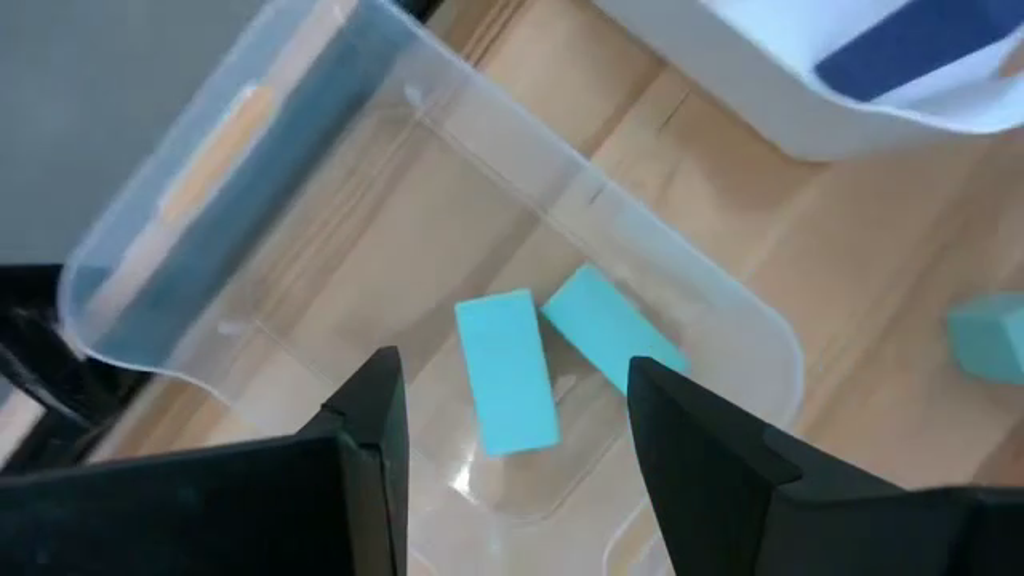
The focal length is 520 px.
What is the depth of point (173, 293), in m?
0.21
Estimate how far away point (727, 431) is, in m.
0.07
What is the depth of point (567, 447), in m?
0.23
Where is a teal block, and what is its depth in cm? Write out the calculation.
Location: (983, 320)
Opposite edges: (985, 296), (985, 378)
Size in the image = 378 - 296 = 82 px
Physical size ≈ 3.5 cm
Distance from the camera = focal length × physical size / size in the image = 520 × 3.5 / 82 = 22.2 cm
